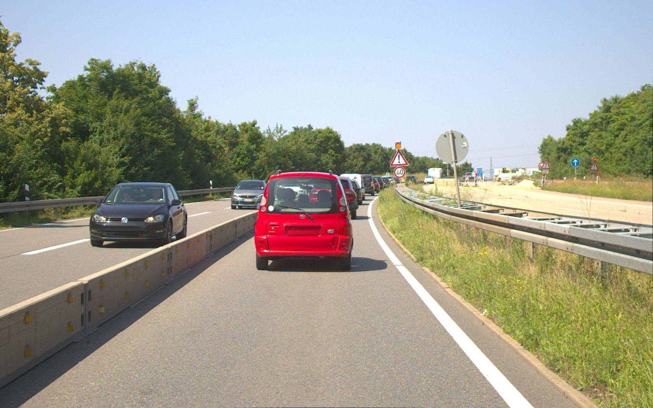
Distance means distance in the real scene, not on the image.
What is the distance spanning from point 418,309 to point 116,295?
144 inches

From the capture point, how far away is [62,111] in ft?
201

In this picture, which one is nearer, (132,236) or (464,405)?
(464,405)

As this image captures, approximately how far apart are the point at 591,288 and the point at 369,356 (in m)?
3.16

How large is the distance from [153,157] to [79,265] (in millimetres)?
49132

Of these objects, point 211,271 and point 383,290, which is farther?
point 211,271

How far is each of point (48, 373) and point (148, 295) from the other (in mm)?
5323

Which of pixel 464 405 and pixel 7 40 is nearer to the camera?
pixel 464 405

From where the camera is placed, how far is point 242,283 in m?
17.1

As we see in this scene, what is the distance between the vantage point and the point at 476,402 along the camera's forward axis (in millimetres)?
8098

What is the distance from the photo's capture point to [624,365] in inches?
325

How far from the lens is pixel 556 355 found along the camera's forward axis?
9.30 metres

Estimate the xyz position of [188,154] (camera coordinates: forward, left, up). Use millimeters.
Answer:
(77700, 9073, 2974)

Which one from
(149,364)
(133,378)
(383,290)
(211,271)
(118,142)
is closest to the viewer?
(133,378)

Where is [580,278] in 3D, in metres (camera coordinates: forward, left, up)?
(13.15, -2.89, -0.89)

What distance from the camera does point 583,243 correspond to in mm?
13111

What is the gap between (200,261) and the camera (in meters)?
19.2

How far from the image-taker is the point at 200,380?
895 cm

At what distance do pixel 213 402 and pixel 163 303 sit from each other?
21.1ft

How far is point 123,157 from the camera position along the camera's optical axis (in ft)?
214

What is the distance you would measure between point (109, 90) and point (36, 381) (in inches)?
2594

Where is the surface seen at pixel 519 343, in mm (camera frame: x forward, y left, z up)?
(10658, -1786, -1307)

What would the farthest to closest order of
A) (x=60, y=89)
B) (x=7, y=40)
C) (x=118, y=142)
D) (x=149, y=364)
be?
(x=60, y=89) > (x=118, y=142) > (x=7, y=40) > (x=149, y=364)
